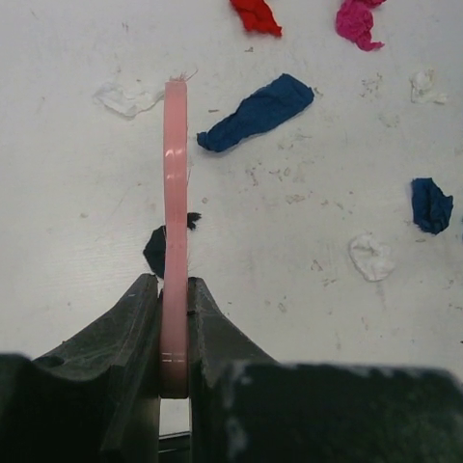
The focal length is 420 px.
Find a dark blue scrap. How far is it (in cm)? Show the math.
Pixel: (280, 100)
Edges: (244, 100), (264, 131)
Size in the image = √((264 − 244)² + (131 − 100)²) = 37 px
True size ≈ 4.4 cm
Distance from the camera = focal length × true size ÷ size in the image = 420 × 4.4 ÷ 37 = 49.9 cm
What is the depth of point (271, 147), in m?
0.484
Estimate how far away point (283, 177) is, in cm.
47.8
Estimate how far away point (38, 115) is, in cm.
49.3
